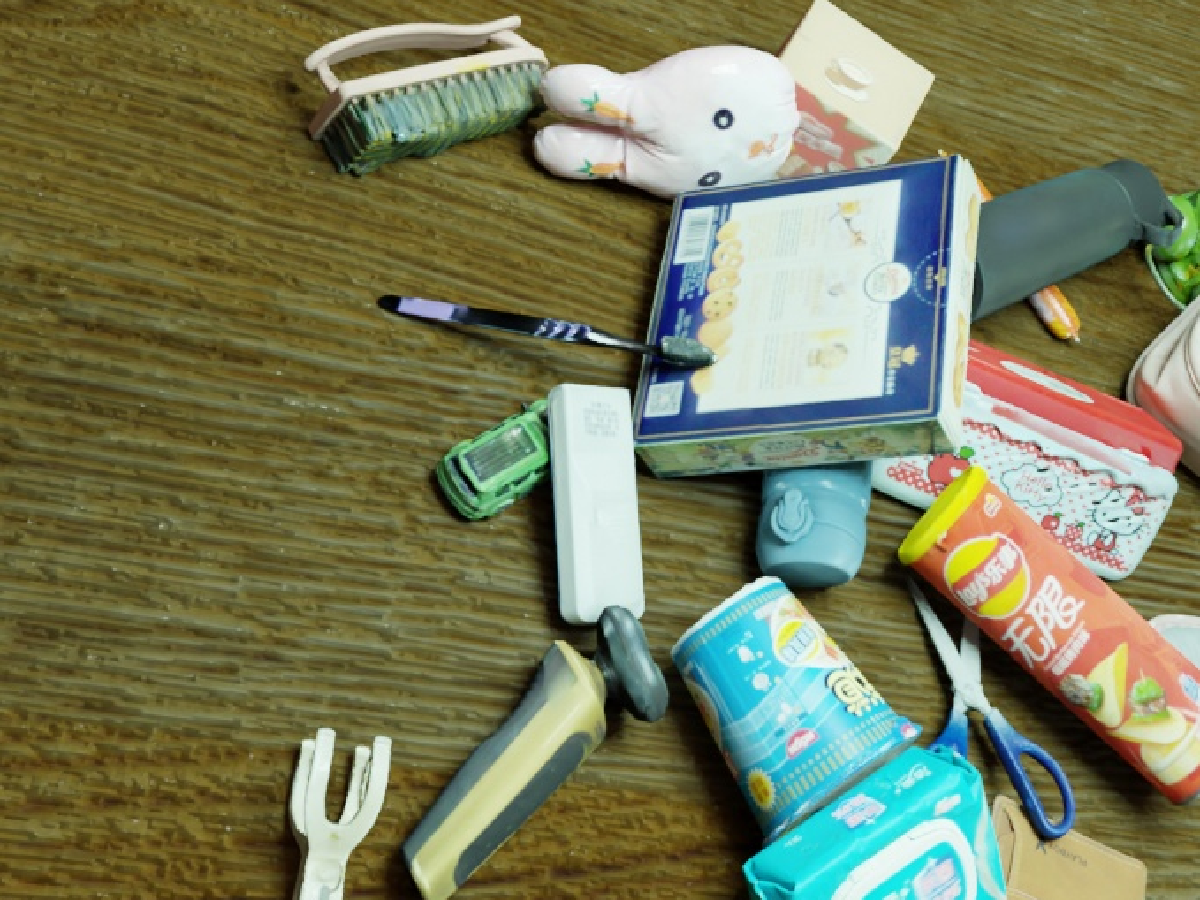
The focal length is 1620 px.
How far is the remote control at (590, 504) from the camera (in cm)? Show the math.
Edges: (581, 384), (596, 622)
Physical size across the view ≈ 12.6 cm
Size in the image = √((596 − 581)² + (622 − 384)²) = 238 px
Distance = focal length × physical size ÷ size in the image = 1620 × 12.6 ÷ 238 = 85.8 cm
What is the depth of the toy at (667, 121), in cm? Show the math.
Edges: (533, 141), (798, 108)
Physical size across the view ≈ 16.0 cm
Size in the image = √((798 − 533)² + (141 − 108)²) = 267 px
Distance = focal length × physical size ÷ size in the image = 1620 × 16.0 ÷ 267 = 97.1 cm
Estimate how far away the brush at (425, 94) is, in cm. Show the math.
Edges: (308, 127), (545, 62)
Physical size across the view ≈ 14.3 cm
Size in the image = √((545 − 308)² + (127 − 62)²) = 246 px
Distance = focal length × physical size ÷ size in the image = 1620 × 14.3 ÷ 246 = 94.2 cm
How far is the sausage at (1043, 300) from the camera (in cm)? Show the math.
Edges: (977, 189), (1079, 342)
Physical size across the view ≈ 12.6 cm
Size in the image = √((1079 − 977)² + (342 − 189)²) = 184 px
Distance = focal length × physical size ÷ size in the image = 1620 × 12.6 ÷ 184 = 110.9 cm
